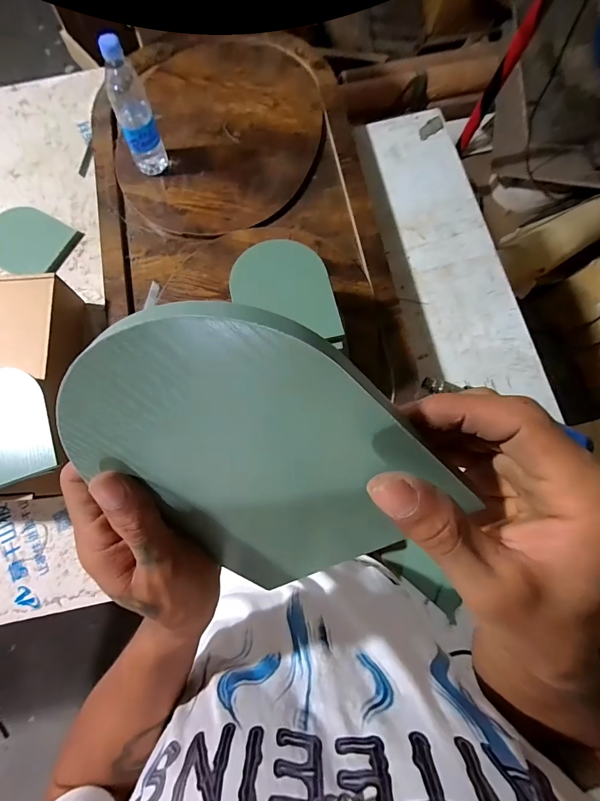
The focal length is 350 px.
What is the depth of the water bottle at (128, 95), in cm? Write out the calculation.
Endpoints: (104, 33), (156, 176)
True size ~ 28.0 cm
Apparent size = sqrt((156 - 104)**2 + (176 - 33)**2) = 152 px
Depth = focal length * true size / apparent size = 350 * 28.0 / 152 = 64.5 cm
